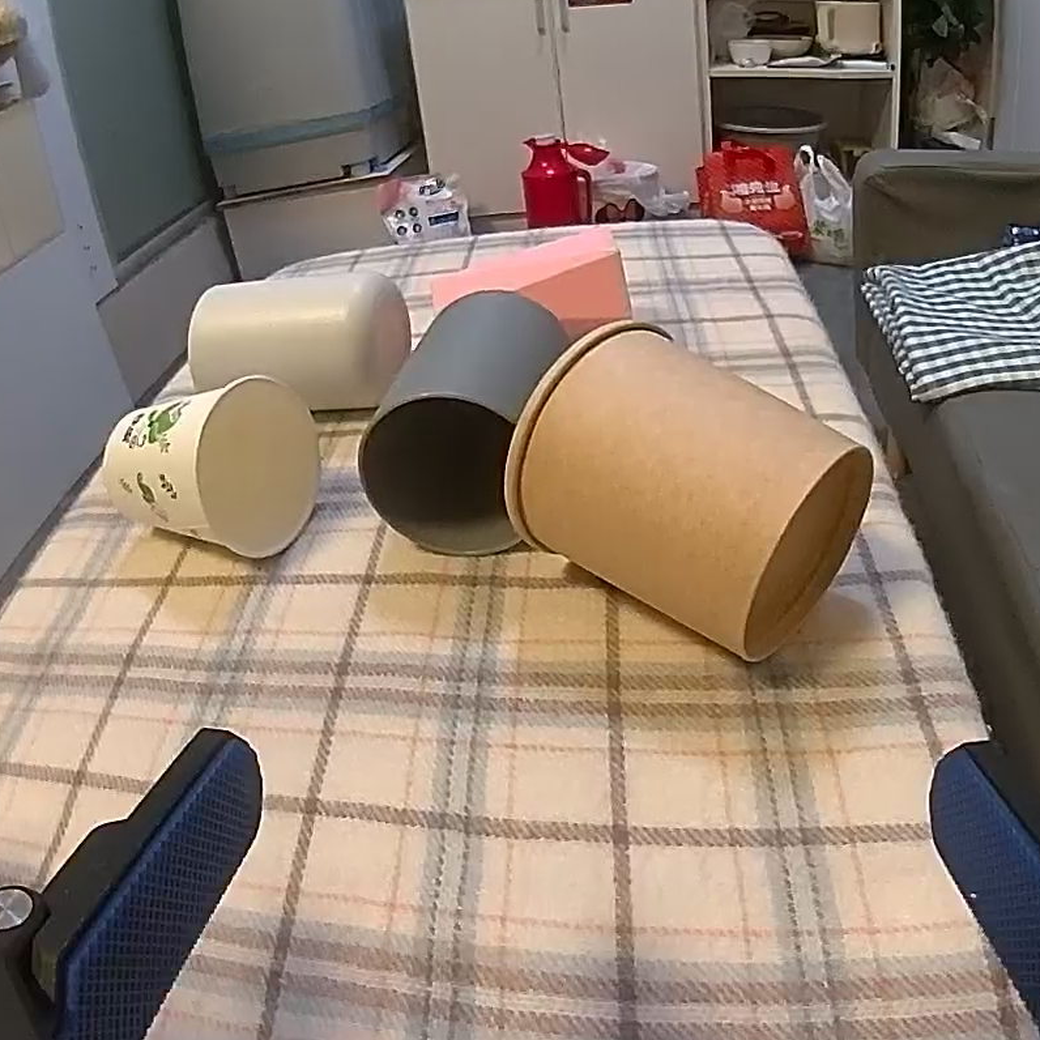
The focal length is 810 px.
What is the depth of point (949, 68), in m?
1.81
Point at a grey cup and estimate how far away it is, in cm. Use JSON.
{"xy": [437, 447], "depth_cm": 32.5}
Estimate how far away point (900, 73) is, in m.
1.80
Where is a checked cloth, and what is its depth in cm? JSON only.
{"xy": [596, 959], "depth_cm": 17.9}
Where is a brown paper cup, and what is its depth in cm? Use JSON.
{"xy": [653, 471], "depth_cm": 22.6}
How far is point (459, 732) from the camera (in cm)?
24.0
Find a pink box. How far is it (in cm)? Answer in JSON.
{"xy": [574, 276], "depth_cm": 38.2}
